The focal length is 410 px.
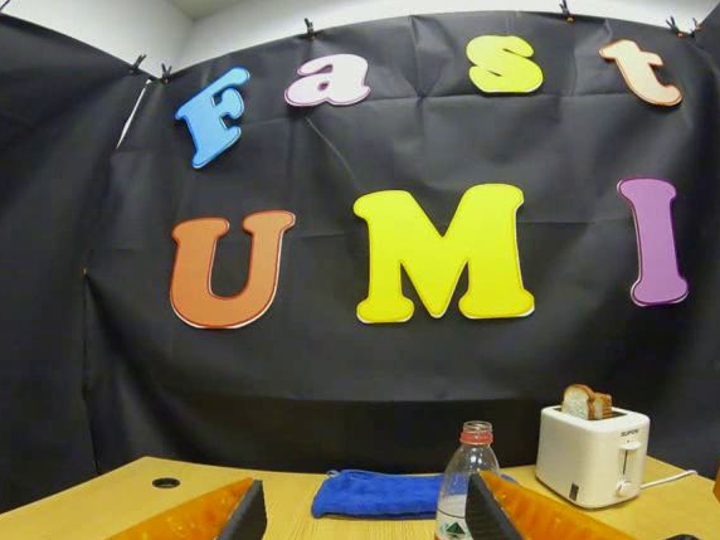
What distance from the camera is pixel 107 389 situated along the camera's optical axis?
81.6 cm

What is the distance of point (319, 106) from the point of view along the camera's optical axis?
3.141 ft

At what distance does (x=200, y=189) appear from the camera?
38.03 inches

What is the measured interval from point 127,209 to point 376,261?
2.275 feet

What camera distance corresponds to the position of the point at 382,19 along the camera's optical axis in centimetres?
105.3

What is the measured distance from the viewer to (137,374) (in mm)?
821

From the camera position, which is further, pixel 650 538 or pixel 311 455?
pixel 311 455

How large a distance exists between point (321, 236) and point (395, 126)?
34.5 centimetres

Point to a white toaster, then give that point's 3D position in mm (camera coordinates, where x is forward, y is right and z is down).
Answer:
[592,455], at (429, 321, 277)

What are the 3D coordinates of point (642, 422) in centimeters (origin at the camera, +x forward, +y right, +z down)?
(42.5, 40.1, 22.9)

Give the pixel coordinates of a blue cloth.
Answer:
(344, 499)

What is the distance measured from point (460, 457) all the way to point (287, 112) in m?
0.98

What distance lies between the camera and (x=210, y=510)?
0.10 m

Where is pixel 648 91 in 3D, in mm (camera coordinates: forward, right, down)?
(789, 775, -596)

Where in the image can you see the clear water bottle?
(451, 511)

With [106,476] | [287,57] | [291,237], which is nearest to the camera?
[106,476]

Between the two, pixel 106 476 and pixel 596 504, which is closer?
pixel 596 504

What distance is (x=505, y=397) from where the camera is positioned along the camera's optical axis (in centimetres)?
65.9

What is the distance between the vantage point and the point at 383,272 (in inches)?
30.59

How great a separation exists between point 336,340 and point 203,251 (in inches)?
16.03
